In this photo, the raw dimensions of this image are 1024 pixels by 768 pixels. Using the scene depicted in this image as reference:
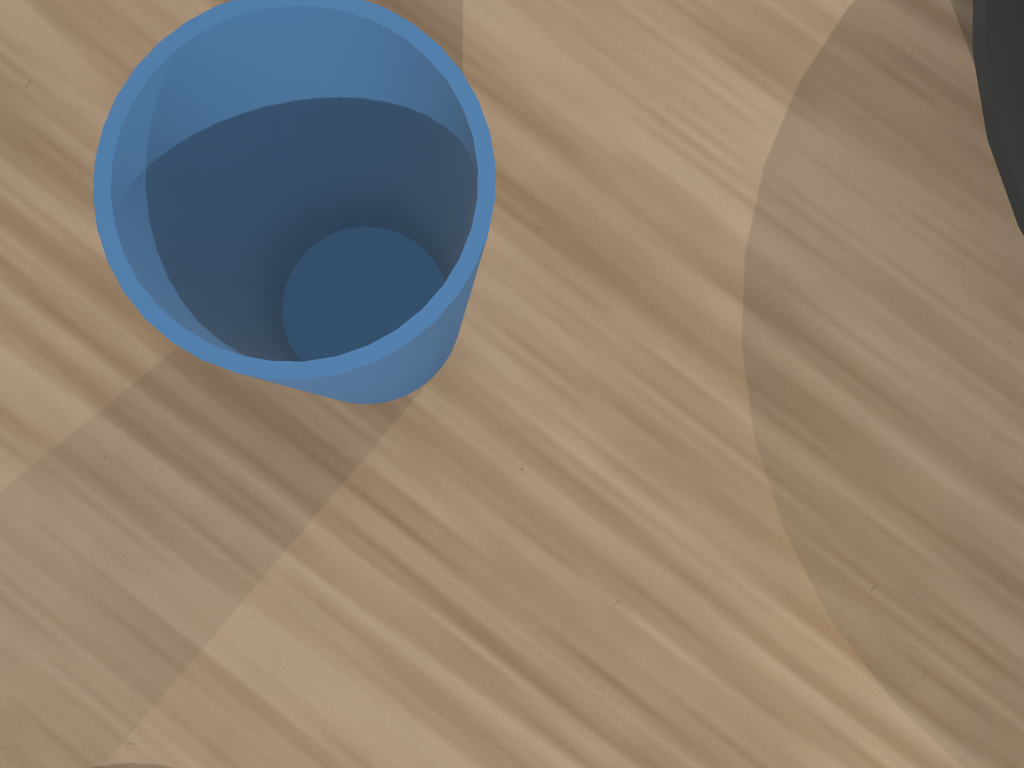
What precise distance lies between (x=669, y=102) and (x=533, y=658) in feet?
0.477

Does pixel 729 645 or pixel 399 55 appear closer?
pixel 399 55

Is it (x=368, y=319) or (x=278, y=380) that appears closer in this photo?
(x=278, y=380)

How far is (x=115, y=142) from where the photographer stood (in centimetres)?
23.0

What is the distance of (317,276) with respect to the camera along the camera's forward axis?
0.340 meters

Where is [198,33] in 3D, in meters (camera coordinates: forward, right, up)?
(0.233, -0.054, 0.060)

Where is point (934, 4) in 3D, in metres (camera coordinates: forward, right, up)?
(0.354, 0.110, 0.099)

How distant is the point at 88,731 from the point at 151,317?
0.147 meters

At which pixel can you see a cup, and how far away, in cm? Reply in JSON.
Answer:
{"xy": [299, 195], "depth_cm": 31.2}

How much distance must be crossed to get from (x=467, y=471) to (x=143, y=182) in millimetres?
123

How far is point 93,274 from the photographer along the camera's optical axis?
0.345 meters

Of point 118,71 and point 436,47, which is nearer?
point 436,47

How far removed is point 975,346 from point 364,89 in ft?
0.565

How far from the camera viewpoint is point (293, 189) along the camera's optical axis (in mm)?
307

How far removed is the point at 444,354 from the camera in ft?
1.027

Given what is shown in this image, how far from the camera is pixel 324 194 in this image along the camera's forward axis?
317 mm

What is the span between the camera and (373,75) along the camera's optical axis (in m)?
0.255

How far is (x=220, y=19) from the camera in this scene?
0.766ft
